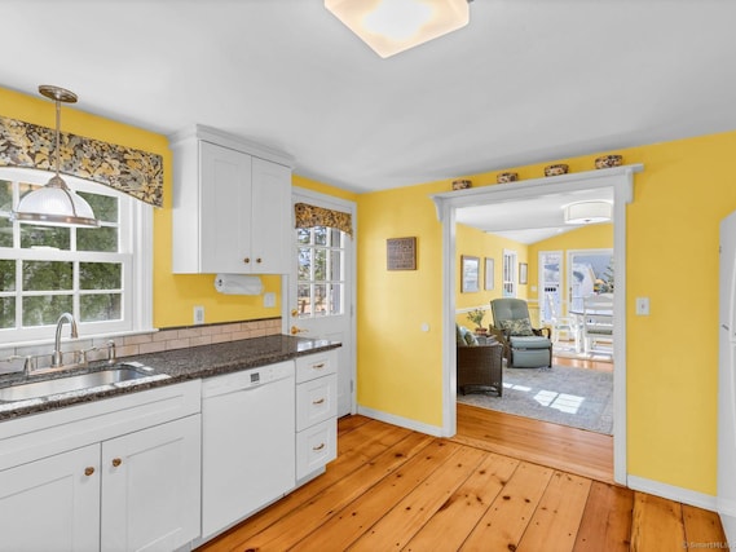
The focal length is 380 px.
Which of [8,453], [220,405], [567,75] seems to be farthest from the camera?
[220,405]

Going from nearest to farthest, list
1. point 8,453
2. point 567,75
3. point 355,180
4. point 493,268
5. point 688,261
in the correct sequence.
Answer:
point 8,453 → point 567,75 → point 688,261 → point 355,180 → point 493,268

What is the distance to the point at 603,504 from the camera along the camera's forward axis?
2418 millimetres

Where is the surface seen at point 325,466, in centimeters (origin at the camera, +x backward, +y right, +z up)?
(-278, -31, -139)

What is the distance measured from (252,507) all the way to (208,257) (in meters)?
1.50

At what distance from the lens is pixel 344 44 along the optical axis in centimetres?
149

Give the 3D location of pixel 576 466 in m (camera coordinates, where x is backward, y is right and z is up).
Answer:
(-2.88, 1.55, -1.42)

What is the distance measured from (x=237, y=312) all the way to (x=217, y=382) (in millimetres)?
882

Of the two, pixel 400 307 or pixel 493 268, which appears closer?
pixel 400 307

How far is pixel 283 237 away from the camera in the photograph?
280cm

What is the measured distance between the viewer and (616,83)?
1.79 metres

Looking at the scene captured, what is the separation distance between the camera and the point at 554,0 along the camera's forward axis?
1254 mm

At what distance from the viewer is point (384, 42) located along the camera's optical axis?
1.20 metres

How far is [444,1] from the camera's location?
105cm

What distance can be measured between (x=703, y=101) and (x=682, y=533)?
2.32 metres

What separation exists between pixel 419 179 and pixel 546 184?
3.42 ft

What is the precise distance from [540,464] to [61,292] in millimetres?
3381

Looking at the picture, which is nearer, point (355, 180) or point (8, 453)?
point (8, 453)

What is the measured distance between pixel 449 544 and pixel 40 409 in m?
2.02

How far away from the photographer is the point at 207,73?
1697 mm

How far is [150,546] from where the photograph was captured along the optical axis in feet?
5.75

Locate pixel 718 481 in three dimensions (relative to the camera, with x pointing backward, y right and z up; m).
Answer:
(-2.27, 2.05, -1.21)
